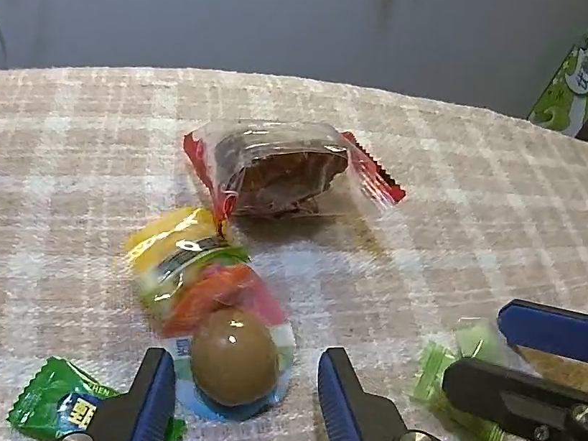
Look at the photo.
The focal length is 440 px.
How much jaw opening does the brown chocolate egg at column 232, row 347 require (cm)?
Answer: 2.4 cm.
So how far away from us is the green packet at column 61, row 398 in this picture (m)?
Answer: 0.112 m.
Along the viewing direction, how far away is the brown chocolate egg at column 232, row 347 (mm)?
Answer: 118 mm.
